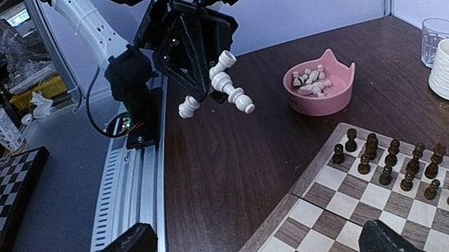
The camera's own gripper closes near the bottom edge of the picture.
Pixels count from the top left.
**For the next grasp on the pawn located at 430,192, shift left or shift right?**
right

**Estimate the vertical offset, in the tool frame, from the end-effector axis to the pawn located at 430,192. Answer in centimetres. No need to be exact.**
11 cm down

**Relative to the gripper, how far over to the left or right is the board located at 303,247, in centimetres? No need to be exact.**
5 cm right

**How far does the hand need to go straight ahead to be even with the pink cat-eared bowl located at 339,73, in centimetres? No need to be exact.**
41 cm

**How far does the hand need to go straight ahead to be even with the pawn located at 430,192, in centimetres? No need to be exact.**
12 cm

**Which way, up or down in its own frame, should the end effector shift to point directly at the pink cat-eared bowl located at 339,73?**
down

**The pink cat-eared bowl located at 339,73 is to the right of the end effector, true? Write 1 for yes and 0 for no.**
1

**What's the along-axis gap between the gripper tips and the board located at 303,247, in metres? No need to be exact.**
0.10 m

